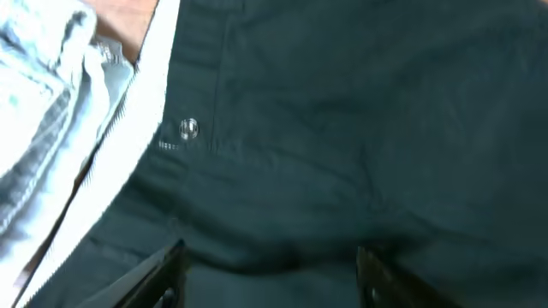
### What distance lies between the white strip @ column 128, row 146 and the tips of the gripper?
17.3 centimeters

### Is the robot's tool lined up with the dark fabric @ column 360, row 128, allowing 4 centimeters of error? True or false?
false

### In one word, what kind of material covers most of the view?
Fabric

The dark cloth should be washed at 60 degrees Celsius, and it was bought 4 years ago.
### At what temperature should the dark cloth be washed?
60 degrees Celsius

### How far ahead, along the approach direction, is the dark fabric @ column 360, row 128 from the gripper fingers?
17.5 centimeters

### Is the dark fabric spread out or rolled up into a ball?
The dark fabric is spread out, with some wrinkles.

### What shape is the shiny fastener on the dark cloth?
Small and round

